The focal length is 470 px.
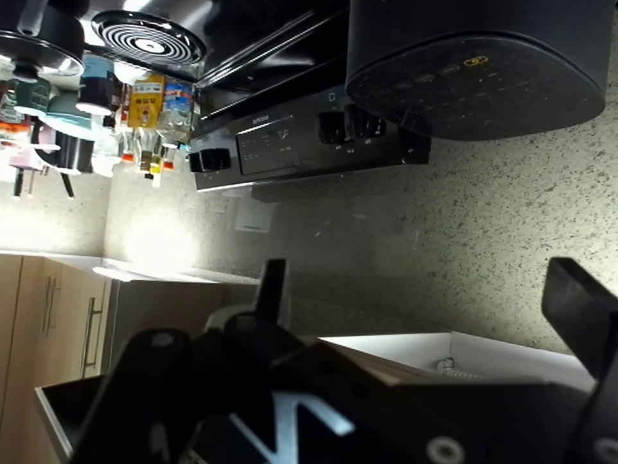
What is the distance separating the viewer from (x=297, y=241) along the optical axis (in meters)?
1.083

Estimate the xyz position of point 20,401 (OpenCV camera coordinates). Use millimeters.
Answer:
(-960, 566, 1626)

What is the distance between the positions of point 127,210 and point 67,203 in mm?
335

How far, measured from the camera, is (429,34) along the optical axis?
43.5 centimetres

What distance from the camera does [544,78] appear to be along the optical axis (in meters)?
0.452

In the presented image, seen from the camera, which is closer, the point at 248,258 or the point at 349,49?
the point at 349,49

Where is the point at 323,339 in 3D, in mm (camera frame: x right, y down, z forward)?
(18, 132, 574)

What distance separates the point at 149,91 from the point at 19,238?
1.398 meters

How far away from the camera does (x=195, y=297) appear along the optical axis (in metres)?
1.257

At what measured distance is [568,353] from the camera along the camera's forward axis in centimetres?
56.9

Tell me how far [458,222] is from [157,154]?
0.935 meters

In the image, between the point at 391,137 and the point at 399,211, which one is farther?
the point at 399,211

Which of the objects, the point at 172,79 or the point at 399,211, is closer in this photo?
the point at 399,211

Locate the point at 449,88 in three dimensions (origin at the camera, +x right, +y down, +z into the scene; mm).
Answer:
(158, -161, 523)

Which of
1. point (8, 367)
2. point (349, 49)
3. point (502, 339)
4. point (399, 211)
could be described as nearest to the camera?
point (349, 49)

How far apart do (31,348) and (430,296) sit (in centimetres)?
149.1

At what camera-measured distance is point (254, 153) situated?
1.031 meters

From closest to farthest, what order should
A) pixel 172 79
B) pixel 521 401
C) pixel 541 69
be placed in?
pixel 521 401 → pixel 541 69 → pixel 172 79

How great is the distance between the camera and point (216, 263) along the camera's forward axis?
1417mm

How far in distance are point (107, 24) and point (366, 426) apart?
3.702 ft

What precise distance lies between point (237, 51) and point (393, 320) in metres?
0.682

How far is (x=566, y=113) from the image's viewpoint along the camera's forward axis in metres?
0.528

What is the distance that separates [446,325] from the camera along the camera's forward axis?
723mm
